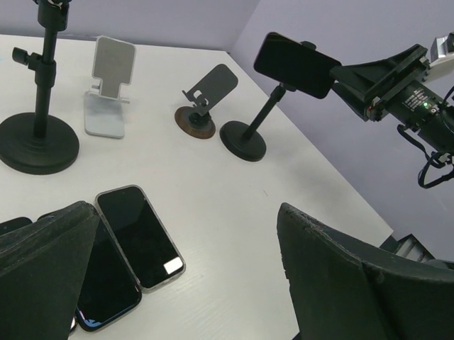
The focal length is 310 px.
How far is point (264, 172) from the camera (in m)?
0.653
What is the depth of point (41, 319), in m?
0.099
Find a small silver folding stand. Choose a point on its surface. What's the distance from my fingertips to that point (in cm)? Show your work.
Where the fingertips would meet: pixel (184, 207), depth: about 14.9 cm
Small silver folding stand: pixel (115, 51), depth: about 49.6 cm
Ahead = object depth - fingertip depth = 49.6 - 14.9 = 34.7 cm
Right of the fingertips: about -12.2 cm
Down from the fingertips: about -21.5 cm
Total distance = sqrt(ahead^2 + right^2 + down^2) = sqrt(34.7^2 + (-12.2)^2 + (-21.5)^2) = 42.6 cm
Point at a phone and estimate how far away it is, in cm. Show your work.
Position in the image: (153, 258)
Edges: (115, 189), (166, 282)
Apparent size = sqrt((166 - 115)^2 + (282 - 189)^2) = 106 px
True size: about 15.0 cm
Distance from the camera = focal length * true size / apparent size = 310 * 15.0 / 106 = 43.9 cm
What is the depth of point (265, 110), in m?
0.619
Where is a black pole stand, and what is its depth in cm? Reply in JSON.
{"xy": [36, 142], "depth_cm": 43.2}
